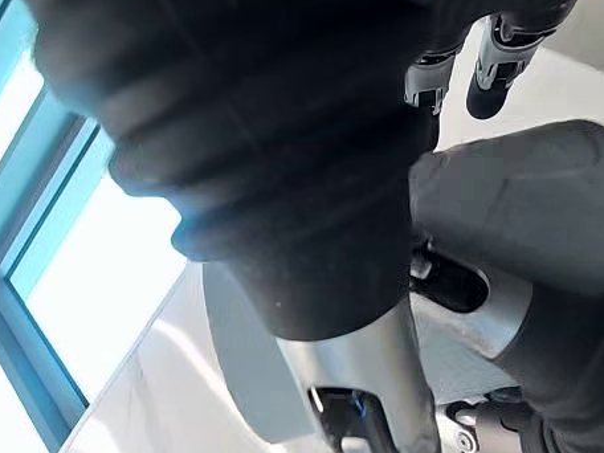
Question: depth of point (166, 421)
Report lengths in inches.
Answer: 29.1 inches.

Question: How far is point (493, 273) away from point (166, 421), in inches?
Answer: 31.1 inches.

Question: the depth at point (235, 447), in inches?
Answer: 26.9 inches.

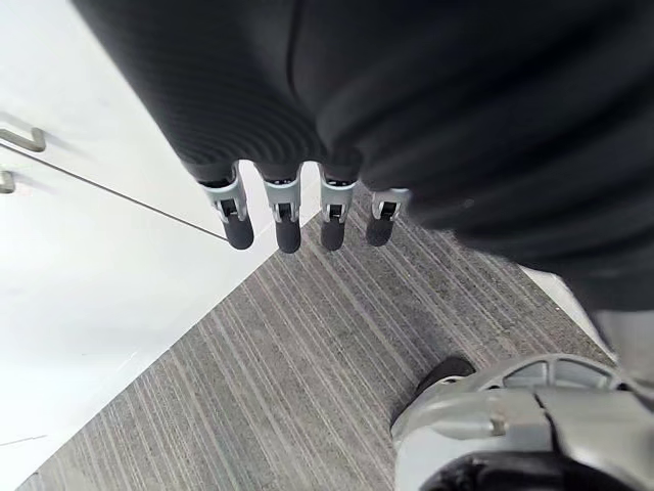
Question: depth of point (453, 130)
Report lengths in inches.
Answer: 2.4 inches.

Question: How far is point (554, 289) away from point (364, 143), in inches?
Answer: 21.9 inches.

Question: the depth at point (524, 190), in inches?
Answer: 2.8 inches.

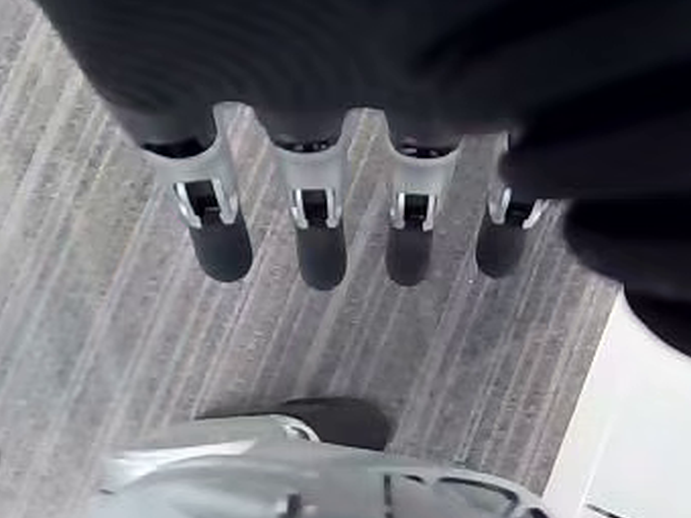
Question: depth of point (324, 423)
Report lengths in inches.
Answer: 22.0 inches.

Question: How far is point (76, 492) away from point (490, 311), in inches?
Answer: 16.2 inches.

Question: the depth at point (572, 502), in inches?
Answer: 20.0 inches.

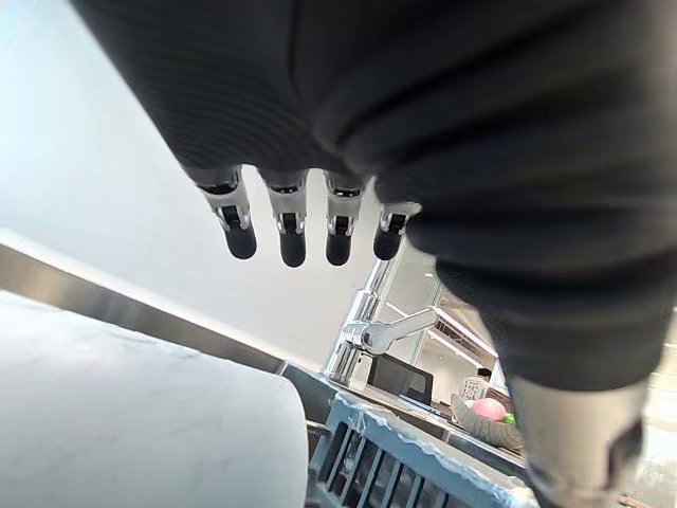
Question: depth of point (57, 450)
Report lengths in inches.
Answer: 3.0 inches.

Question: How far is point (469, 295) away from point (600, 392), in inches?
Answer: 1.4 inches.

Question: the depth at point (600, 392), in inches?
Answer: 2.9 inches.

